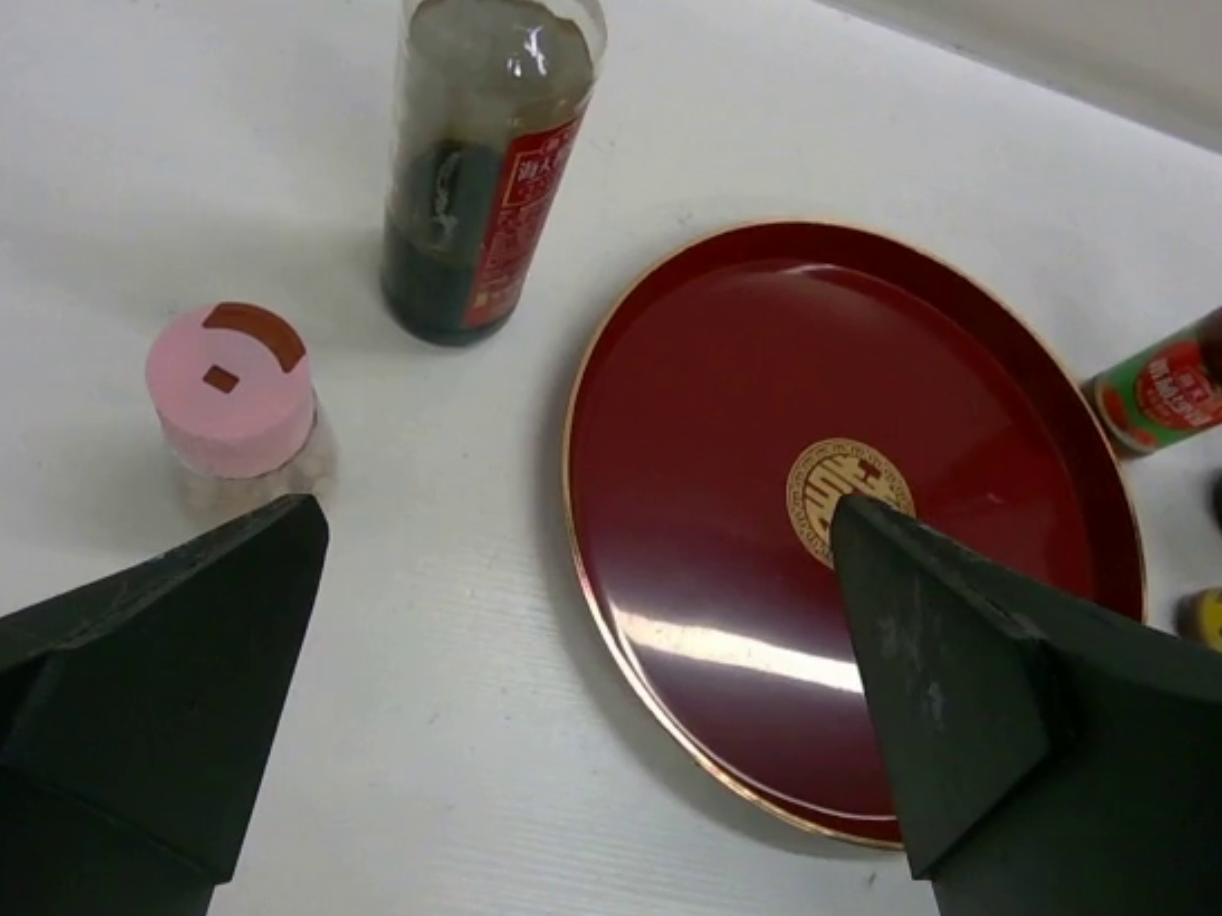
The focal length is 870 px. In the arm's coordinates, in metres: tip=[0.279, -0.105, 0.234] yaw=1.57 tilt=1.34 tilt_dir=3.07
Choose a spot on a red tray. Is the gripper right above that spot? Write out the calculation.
Red tray: pixel (662, 608)
Where the gripper would land: (419, 697)
Offset right in the picture ≈ 0.100 m
Offset up in the picture ≈ 0.040 m
Picture right, in the arm's axes = (cos(yaw), sin(yaw)) = (cos(1.57), sin(1.57)) = (0.001, 1.000)
Picture up, in the arm's axes = (-sin(yaw), cos(yaw)) = (-1.000, 0.001)
Move = offset right × picture right + offset up × picture up = 0.100 × (0.001, 1.000) + 0.040 × (-1.000, 0.001) = (-0.040, 0.100) m
Target = tip + move = (0.279, -0.105) + (-0.040, 0.100) = (0.239, -0.005) m
Length of the move = √((-0.040)² + 0.100²) = 0.108 m
Lined up (within 0.02 m)? 0.108 ≥ 0.02, so no
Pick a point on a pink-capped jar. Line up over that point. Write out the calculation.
Pink-capped jar: pixel (233, 392)
Where the gripper would land: (419, 697)
Offset right in the picture ≈ -0.074 m
Offset up in the picture ≈ 0.071 m
Picture right, in the arm's axes = (cos(yaw), sin(yaw)) = (cos(1.57), sin(1.57)) = (0.001, 1.000)
Picture up, in the arm's axes = (-sin(yaw), cos(yaw)) = (-1.000, 0.001)
Move = offset right × picture right + offset up × picture up = -0.074 × (0.001, 1.000) + 0.071 × (-1.000, 0.001) = (-0.071, -0.074) m
Target = tip + move = (0.279, -0.105) + (-0.071, -0.074) = (0.208, -0.179) m
Length of the move = √((-0.071)² + (-0.074)²) = 0.103 m
Lined up to begin with (within 0.02 m)? 0.103 ≥ 0.02, so no
